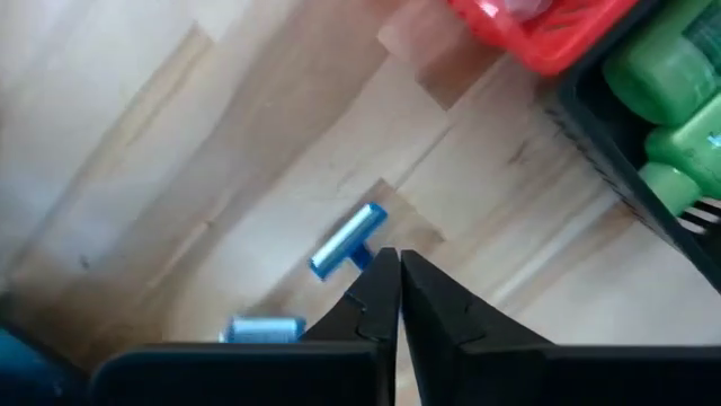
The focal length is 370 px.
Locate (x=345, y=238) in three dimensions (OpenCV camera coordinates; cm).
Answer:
(-0.9, 1.6, 17.8)

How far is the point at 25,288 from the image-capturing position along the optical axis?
186 millimetres

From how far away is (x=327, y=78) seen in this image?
0.532ft

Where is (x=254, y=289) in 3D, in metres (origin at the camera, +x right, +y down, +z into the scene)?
(-0.057, 0.043, 0.190)

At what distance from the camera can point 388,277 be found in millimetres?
83

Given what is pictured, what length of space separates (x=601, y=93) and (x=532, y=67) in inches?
2.93

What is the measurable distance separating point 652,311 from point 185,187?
0.256 m

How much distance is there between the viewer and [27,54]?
0.514 ft

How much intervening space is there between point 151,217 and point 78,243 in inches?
1.61

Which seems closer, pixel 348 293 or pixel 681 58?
pixel 348 293

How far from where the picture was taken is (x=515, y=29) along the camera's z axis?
11.0 cm

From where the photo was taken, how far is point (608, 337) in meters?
0.204

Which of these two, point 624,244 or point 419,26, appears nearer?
point 419,26

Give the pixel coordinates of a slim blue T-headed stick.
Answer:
(346, 239)

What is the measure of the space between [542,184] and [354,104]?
99mm

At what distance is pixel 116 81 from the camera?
0.527 ft

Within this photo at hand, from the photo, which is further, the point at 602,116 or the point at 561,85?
the point at 602,116

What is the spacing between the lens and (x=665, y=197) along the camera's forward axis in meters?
0.153
